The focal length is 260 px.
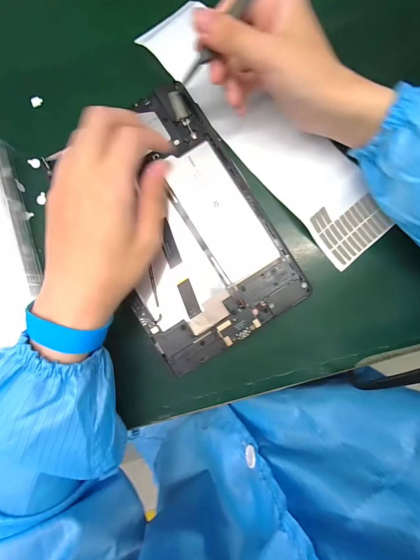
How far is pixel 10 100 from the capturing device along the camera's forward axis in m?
0.374

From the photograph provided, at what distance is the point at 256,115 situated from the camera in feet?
0.876

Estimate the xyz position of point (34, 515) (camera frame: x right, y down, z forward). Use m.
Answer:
(-0.140, 0.188, 0.204)

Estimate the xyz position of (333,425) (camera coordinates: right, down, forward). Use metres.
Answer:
(0.111, 0.132, 0.232)

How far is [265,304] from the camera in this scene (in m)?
0.238

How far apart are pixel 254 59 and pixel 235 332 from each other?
0.220m

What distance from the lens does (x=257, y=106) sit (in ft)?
0.855

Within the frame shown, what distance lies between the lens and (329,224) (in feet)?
0.863

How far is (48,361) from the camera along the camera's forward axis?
17.4 centimetres

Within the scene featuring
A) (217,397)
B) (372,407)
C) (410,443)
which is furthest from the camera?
(217,397)

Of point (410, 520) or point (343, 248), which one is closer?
point (410, 520)

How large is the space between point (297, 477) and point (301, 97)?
1.026ft

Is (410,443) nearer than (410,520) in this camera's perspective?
No

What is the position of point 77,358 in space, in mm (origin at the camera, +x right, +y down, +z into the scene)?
(-97, 57, 187)

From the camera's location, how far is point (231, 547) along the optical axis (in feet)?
0.780

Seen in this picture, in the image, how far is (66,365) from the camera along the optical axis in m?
0.177

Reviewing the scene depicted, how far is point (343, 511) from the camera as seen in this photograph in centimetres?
18.3

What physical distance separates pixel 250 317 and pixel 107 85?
561 millimetres

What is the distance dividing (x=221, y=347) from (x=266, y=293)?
6.5 cm

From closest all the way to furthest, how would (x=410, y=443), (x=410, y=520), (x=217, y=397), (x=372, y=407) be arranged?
(x=410, y=520) → (x=410, y=443) → (x=372, y=407) → (x=217, y=397)

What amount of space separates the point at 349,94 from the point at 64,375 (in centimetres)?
29.3

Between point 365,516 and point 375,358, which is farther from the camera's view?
point 375,358

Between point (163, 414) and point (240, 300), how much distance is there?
0.140 metres
